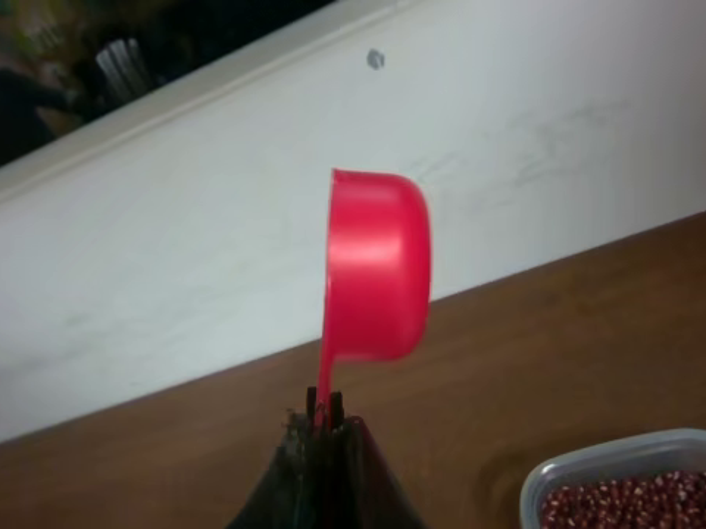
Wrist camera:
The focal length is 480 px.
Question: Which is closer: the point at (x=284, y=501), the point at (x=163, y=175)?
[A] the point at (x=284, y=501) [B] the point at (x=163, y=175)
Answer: [A] the point at (x=284, y=501)

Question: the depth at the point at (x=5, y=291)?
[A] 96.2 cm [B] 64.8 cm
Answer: [B] 64.8 cm

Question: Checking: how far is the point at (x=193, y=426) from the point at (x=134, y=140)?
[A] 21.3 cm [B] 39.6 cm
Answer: [B] 39.6 cm

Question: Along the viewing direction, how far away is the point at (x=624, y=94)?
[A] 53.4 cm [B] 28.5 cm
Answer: [A] 53.4 cm

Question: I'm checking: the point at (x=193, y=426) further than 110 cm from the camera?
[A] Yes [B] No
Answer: [B] No

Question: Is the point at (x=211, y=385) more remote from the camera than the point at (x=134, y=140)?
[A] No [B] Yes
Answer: [B] Yes

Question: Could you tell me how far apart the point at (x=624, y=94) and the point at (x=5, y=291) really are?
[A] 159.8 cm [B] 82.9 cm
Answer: [B] 82.9 cm

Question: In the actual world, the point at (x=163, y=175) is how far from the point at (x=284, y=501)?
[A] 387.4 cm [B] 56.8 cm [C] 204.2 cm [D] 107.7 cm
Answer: [B] 56.8 cm

